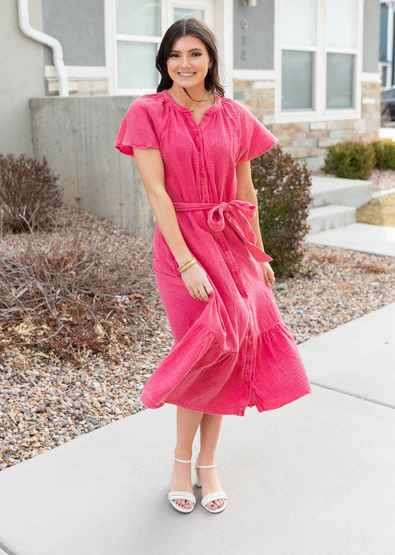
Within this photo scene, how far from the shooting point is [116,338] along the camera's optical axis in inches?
141

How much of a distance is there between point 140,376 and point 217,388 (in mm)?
1250

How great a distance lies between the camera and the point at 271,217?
4.88m

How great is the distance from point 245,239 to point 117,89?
19.0 ft

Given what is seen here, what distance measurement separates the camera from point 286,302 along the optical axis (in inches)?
177

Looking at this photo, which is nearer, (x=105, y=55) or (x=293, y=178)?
(x=293, y=178)

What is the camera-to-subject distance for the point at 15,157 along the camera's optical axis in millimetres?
6714

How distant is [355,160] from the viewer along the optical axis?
9360mm

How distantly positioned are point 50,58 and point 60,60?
129 mm

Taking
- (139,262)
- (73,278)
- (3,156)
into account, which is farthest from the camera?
(3,156)

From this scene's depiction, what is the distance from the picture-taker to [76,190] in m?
6.39

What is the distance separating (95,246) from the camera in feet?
13.9

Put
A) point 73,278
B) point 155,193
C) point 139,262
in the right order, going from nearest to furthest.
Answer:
point 155,193 < point 73,278 < point 139,262

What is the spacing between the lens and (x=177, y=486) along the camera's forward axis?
2.18 metres

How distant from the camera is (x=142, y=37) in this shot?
7.49 metres

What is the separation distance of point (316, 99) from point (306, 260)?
202 inches

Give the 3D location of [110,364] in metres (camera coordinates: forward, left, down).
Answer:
(3.33, 0.47, 0.47)

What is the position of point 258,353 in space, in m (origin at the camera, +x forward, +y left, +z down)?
(2.12, -0.21, 0.26)

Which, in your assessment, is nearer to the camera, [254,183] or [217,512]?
[217,512]

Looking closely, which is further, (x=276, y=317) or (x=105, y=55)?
(x=105, y=55)

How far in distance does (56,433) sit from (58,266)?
150cm

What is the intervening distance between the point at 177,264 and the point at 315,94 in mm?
8544

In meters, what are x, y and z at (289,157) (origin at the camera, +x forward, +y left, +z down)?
(5.13, -0.77, -1.01)
